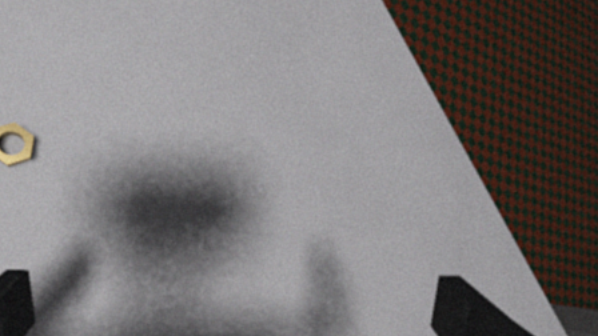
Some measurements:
**Question:** What distance is there between the surface at [164, 184] and the nut at pixel [11, 131]? Tell me briefly.
**Answer:** Around 0.071 m.

**Question:** Length of the straight line joining the surface at [40, 68] and the surface at [441, 26]? Tell me briefly.
**Answer:** Roughly 1.542 m in a straight line.

**Question:** What's the length of the vector from the surface at [363, 259] to the surface at [345, 246]? Tell me briefly.
**Answer:** Around 0.016 m.

